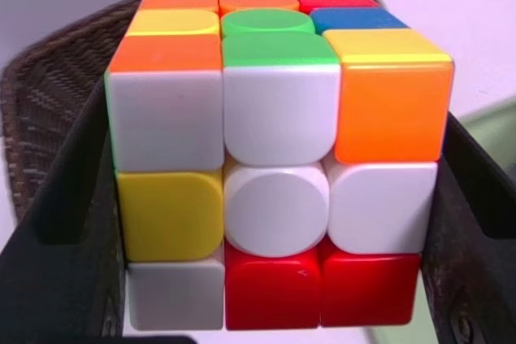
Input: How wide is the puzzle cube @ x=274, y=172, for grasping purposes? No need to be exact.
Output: 20 mm.
